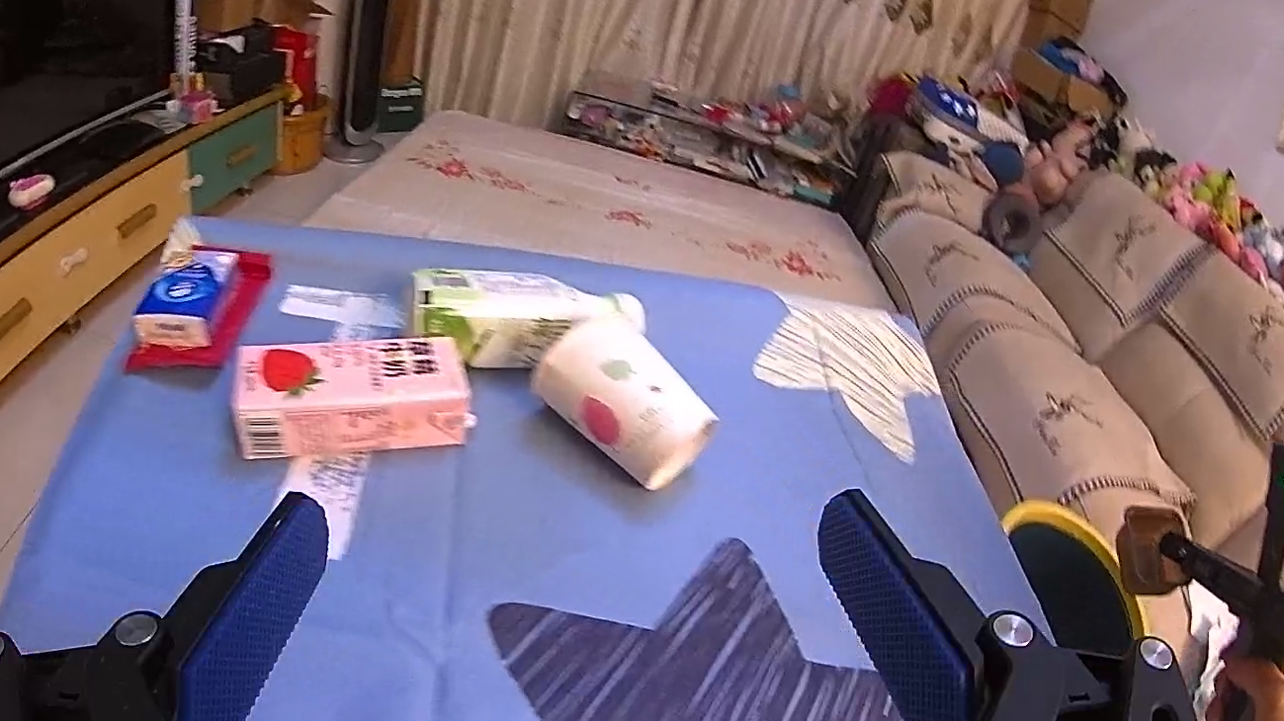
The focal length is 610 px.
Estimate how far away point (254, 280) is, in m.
0.395
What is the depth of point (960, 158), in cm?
191.7
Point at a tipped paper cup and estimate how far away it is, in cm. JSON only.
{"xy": [627, 399], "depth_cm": 31.1}
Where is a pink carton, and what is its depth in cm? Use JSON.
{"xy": [349, 399], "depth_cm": 28.8}
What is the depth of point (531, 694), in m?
0.225
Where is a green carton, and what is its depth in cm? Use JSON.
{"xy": [503, 316], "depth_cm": 35.4}
